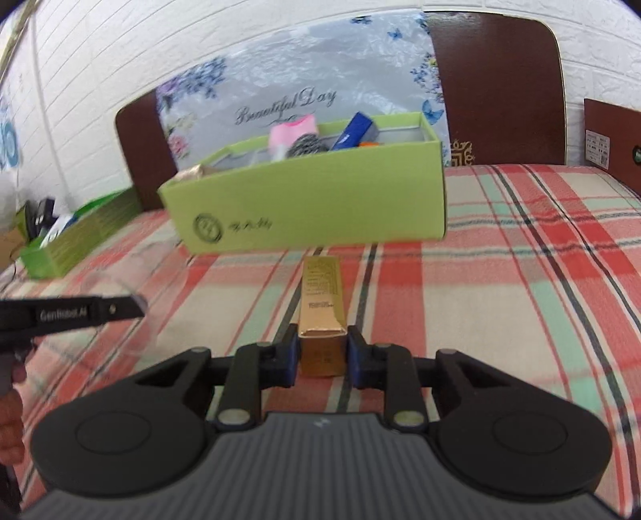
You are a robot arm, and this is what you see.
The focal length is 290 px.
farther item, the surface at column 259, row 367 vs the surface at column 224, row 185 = The surface at column 224, row 185.
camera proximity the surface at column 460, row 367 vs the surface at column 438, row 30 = The surface at column 460, row 367.
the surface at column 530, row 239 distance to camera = 21.4 cm.
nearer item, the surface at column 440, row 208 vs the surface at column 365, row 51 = The surface at column 440, row 208.
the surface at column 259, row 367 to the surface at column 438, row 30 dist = 45.4 cm.
